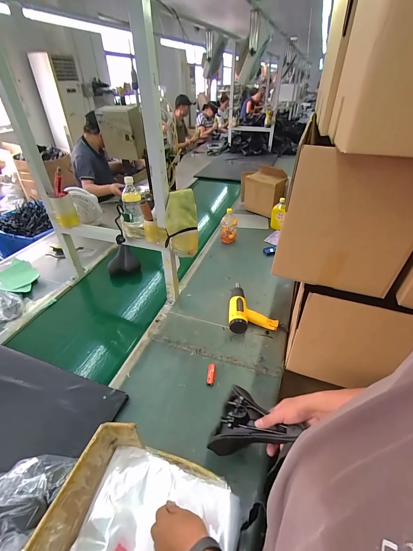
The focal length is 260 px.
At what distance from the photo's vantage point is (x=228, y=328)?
3.319 feet

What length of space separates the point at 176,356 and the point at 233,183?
1.93 metres

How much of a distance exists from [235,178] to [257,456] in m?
2.24

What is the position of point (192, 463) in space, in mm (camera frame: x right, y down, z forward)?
(-34, 438, 597)

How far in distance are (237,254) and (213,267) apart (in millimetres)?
211

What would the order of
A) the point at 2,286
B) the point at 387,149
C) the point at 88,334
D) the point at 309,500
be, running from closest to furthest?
the point at 309,500, the point at 387,149, the point at 2,286, the point at 88,334

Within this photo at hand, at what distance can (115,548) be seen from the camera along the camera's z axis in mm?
496

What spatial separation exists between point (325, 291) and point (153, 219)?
0.62 m

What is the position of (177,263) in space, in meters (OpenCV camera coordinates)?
(-0.130, -0.054, 1.143)

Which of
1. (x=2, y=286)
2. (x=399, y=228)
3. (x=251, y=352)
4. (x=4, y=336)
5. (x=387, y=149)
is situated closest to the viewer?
(x=387, y=149)

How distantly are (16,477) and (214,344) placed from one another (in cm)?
63.0

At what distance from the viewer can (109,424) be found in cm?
54.2

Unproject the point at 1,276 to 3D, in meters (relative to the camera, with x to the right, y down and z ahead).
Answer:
(-0.999, 0.003, 1.244)

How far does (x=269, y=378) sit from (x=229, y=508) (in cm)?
39.4

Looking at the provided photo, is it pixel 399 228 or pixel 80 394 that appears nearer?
pixel 399 228

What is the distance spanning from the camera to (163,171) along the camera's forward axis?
852 mm

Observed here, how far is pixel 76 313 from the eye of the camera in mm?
1404

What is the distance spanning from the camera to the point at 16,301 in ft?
3.74

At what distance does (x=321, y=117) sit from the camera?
829 millimetres

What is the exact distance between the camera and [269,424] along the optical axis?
543mm

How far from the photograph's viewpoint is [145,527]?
1.695 feet

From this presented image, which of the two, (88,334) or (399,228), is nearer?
(399,228)

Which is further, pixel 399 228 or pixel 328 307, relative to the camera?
pixel 328 307
